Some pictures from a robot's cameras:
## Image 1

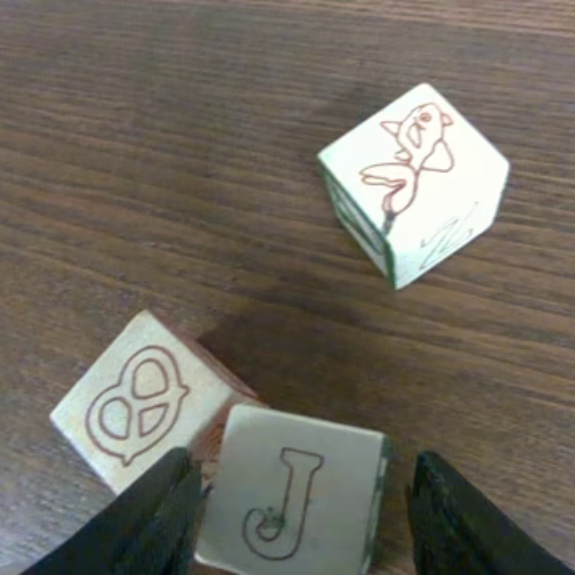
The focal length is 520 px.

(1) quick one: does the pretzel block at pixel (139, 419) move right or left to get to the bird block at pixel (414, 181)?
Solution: Right.
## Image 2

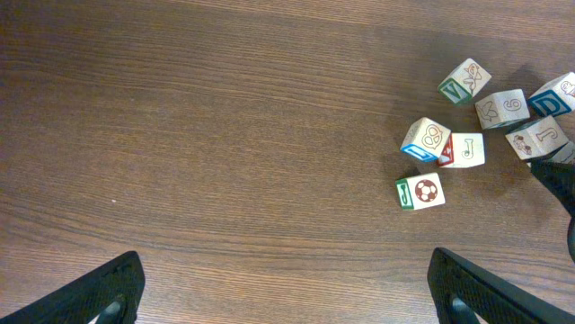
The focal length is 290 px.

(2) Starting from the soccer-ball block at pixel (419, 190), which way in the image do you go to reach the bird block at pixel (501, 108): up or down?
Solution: Up.
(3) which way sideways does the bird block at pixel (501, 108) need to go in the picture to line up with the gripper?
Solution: Left.
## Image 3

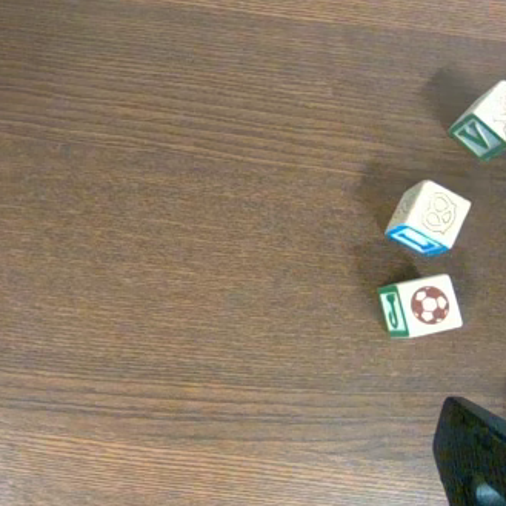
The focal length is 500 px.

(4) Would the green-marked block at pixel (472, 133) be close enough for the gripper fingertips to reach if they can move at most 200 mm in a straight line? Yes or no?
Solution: No.
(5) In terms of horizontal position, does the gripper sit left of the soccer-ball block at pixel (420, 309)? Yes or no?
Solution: Yes.
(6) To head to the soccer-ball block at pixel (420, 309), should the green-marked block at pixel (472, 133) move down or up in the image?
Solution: Down.
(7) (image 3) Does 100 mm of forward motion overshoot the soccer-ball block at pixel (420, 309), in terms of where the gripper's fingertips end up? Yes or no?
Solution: No.
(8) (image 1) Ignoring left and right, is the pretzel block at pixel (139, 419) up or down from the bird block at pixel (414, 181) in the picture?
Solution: Down.
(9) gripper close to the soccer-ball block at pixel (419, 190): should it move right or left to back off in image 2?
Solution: Left.
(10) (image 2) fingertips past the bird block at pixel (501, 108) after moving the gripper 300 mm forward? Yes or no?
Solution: Yes.
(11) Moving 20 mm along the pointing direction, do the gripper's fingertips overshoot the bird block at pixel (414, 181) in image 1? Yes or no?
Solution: No.
